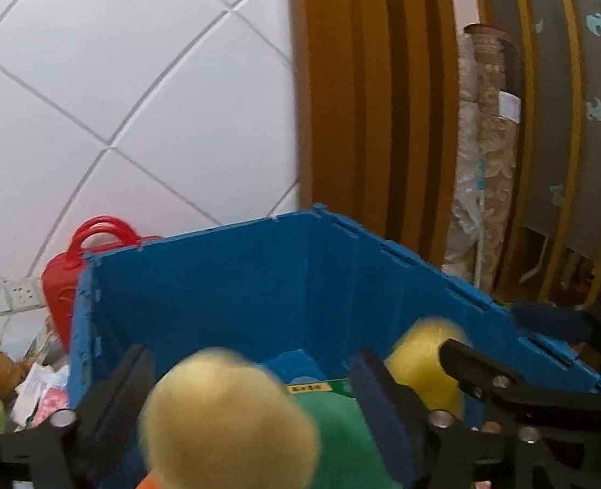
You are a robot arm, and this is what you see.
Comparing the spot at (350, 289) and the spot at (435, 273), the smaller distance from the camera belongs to the spot at (435, 273).
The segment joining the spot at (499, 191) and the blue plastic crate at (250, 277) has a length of 35.2 in.
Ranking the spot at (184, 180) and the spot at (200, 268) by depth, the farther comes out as the spot at (184, 180).
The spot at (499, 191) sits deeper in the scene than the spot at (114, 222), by 15.8 in.
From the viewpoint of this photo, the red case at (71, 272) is 19.9 in away.
